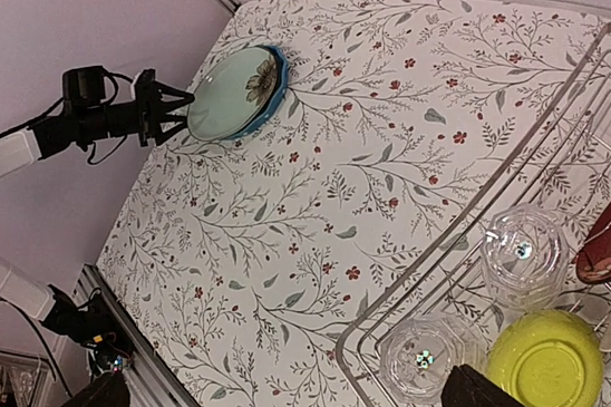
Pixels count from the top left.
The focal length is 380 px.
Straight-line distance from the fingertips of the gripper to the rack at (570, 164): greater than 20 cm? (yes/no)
Yes.
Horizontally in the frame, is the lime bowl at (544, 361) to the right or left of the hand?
Right.
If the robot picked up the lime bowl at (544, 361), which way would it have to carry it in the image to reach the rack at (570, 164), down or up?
Up.
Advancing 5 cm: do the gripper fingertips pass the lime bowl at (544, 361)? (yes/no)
No.
